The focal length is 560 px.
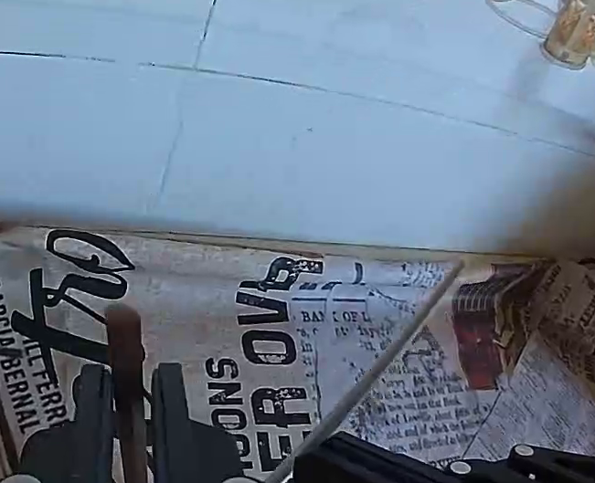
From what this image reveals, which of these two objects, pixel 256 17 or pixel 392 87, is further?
pixel 392 87

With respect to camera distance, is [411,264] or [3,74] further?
[411,264]

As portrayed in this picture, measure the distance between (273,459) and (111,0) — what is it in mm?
284

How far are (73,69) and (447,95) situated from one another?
229 millimetres

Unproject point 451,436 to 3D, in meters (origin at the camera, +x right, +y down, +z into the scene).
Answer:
(0.128, 0.148, 0.413)

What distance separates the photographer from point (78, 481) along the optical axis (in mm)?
76

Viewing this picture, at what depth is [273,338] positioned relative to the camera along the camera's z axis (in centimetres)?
40.6

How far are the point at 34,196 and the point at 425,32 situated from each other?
0.832 feet

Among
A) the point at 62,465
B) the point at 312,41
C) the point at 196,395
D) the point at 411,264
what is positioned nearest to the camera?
the point at 62,465

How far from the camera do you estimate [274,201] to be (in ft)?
1.239

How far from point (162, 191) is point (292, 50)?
0.121 m

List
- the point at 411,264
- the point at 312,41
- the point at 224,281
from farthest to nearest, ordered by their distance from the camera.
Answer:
the point at 411,264 > the point at 224,281 > the point at 312,41

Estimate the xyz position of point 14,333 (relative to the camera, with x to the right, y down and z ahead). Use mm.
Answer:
(-178, 60, 322)

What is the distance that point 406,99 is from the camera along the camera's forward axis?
34.1 centimetres

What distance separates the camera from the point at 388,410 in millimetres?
404

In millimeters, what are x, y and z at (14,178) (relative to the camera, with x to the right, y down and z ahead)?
(-164, -38, 297)

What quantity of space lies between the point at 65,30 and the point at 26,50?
0.075ft

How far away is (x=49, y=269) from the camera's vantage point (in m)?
0.336

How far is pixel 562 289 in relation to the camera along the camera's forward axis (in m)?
0.532

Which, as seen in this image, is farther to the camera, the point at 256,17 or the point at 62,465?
the point at 256,17

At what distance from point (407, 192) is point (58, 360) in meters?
0.269

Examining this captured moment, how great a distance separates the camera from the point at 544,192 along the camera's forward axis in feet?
1.516

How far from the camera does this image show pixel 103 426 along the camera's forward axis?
0.297ft
